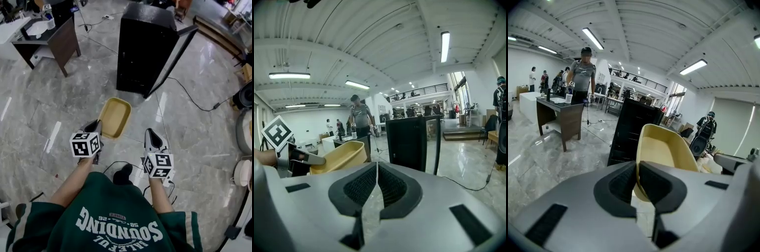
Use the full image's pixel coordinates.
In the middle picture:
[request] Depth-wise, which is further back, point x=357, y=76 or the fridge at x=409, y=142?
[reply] I'd go with point x=357, y=76.
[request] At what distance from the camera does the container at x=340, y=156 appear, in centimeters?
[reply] 24.7 cm or so.
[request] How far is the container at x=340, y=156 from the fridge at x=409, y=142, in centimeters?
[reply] roughly 74.9 cm
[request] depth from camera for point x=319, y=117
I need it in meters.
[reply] The camera is 4.341 m from point x=319, y=117.
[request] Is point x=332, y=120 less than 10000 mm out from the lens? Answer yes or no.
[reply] yes
